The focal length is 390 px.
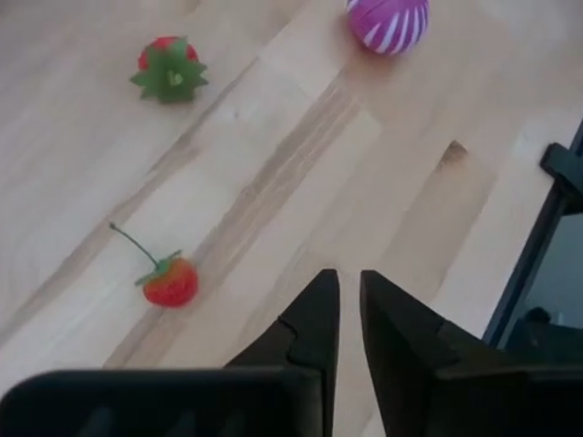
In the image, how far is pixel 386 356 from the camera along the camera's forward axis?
3.12 inches

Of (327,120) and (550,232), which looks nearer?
(327,120)

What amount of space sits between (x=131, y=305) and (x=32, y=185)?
79 mm

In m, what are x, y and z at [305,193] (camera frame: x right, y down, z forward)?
(0.009, -0.015, 0.244)

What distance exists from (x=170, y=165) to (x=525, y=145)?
0.266m

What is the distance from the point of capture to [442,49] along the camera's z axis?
29.7 centimetres

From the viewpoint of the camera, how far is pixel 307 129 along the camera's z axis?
253mm

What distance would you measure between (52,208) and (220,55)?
5.13 inches

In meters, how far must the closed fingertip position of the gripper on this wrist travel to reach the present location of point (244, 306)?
0.124

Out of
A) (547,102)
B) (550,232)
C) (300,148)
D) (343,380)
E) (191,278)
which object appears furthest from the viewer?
(547,102)

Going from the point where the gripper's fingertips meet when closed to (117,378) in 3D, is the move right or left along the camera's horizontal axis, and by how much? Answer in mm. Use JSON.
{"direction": "left", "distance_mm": 33}

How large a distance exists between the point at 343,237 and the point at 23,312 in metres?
0.171

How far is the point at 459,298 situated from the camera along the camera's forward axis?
25.7 cm

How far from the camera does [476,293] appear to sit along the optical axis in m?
0.262

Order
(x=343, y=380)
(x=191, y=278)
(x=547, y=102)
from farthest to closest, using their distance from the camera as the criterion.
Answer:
(x=547, y=102), (x=343, y=380), (x=191, y=278)

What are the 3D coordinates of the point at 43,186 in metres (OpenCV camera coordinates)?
(-0.127, -0.016, 0.208)

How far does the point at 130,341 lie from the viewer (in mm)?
203

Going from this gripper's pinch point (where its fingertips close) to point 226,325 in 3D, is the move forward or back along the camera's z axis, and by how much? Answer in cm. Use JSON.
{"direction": "forward", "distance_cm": 10.8}

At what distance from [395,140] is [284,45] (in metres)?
0.098

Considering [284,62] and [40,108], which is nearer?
[40,108]

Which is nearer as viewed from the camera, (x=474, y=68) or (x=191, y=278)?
(x=191, y=278)

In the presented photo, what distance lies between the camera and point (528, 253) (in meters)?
0.280

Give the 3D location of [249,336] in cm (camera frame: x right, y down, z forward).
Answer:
(-2.3, 6.5, 21.9)

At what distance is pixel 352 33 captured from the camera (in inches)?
10.93

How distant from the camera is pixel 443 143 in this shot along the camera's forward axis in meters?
0.279

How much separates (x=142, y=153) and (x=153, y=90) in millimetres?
35

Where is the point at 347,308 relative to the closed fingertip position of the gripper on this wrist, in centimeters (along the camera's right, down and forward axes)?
(1.7, 3.5, 12.8)
